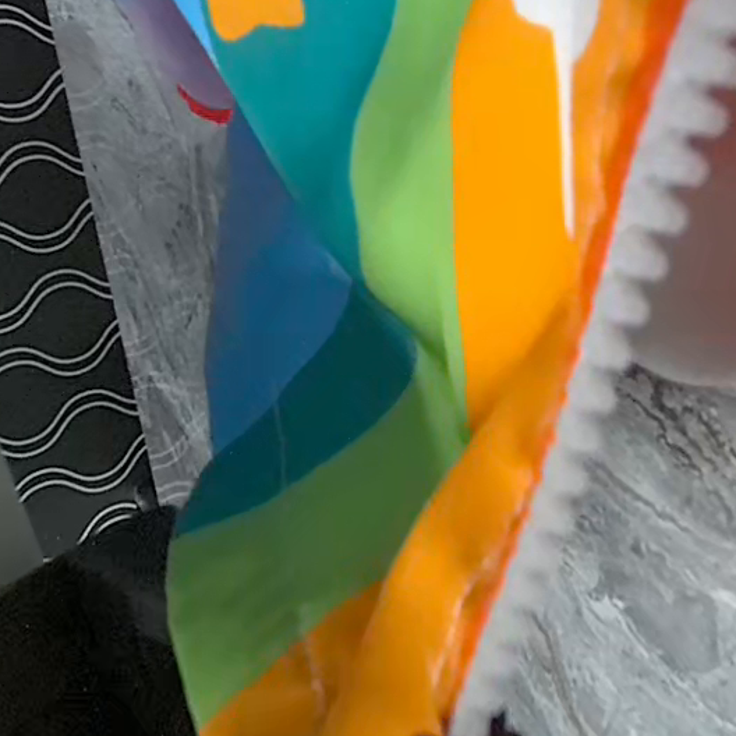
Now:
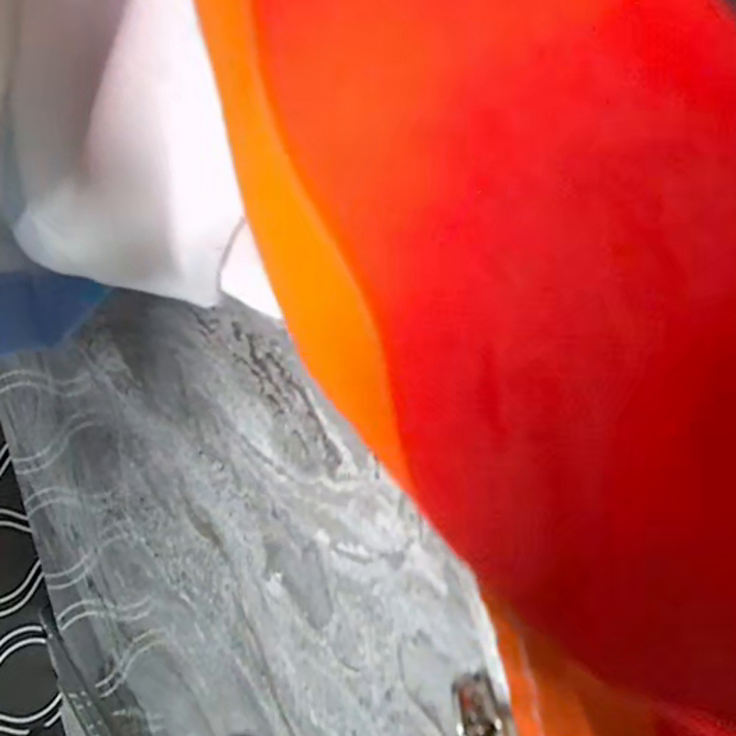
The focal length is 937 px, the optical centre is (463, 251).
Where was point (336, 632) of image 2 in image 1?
[717, 684]
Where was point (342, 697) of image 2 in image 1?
out of view
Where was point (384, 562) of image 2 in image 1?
out of view
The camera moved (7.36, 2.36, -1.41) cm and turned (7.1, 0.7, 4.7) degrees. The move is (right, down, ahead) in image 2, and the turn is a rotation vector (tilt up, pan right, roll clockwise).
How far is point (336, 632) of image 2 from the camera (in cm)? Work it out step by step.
In image 1: (717, 684)
Lens distortion: small, but non-square pixels can throw off triangulation
Depth by eye ≈ 17.2 cm
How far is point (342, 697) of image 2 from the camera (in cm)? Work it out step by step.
In image 1: out of view, so can't triangulate
Depth by eye ≈ 17.9 cm
